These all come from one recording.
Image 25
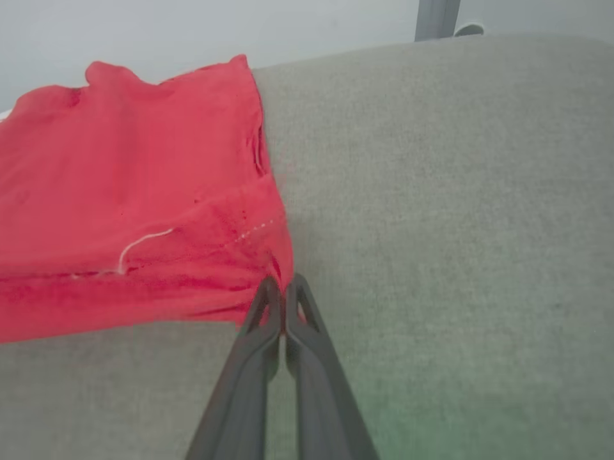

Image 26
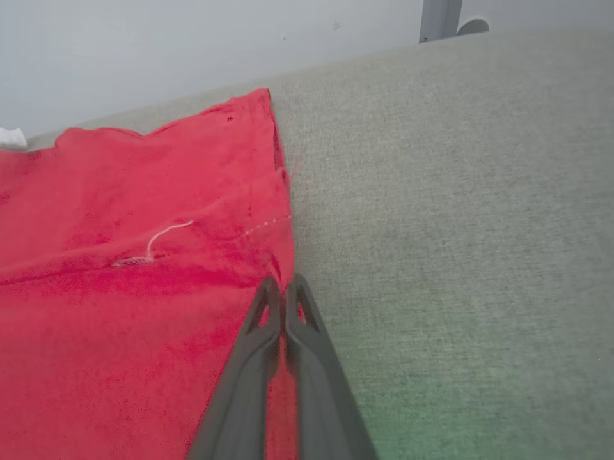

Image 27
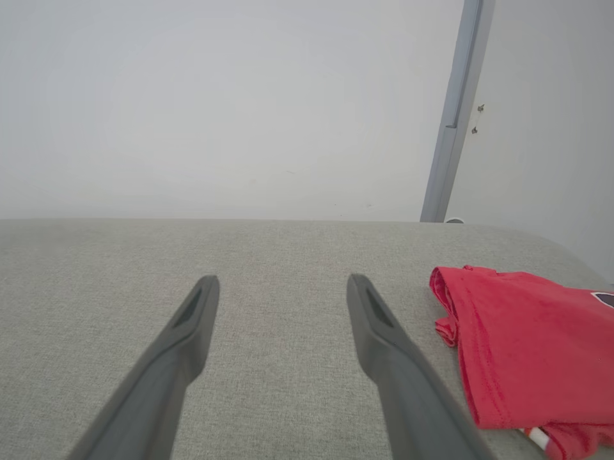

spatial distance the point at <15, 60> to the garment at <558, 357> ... 34 inches.
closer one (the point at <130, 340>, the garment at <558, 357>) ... The garment at <558, 357>.
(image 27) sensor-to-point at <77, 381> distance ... 9 inches.
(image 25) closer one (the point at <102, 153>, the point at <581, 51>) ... The point at <102, 153>.
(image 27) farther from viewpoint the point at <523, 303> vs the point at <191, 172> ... The point at <191, 172>.
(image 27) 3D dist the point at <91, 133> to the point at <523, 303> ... 29 inches.
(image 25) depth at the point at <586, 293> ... 6 inches.
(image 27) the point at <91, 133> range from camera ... 23 inches.
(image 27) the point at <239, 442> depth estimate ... 8 inches.
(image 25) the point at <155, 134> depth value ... 9 inches.
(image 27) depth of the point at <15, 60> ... 20 inches.
